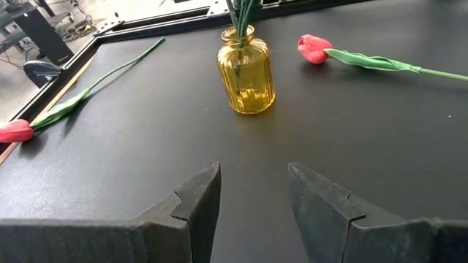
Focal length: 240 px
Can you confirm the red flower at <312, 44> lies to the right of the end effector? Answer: yep
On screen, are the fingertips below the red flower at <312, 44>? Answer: yep
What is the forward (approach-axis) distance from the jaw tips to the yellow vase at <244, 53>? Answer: 16.8 centimetres
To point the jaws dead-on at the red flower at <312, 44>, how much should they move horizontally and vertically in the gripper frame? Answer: right by 9.4 centimetres / up by 6.0 centimetres
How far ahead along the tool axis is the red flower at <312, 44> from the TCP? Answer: 24.8 centimetres
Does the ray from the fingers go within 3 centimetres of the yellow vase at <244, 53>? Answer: nope
